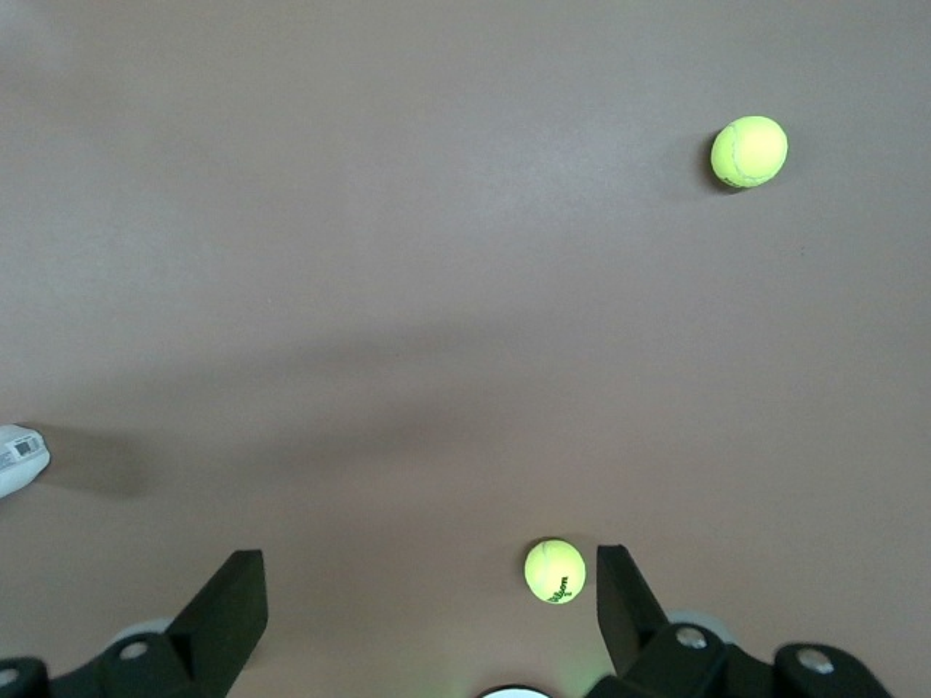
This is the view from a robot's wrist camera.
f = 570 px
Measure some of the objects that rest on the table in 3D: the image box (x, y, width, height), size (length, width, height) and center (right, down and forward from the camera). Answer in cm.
yellow tennis ball: [711, 116, 77, 72]; [6.2, 6.0, 5.5]; [27.0, -18.9, 54.4] cm

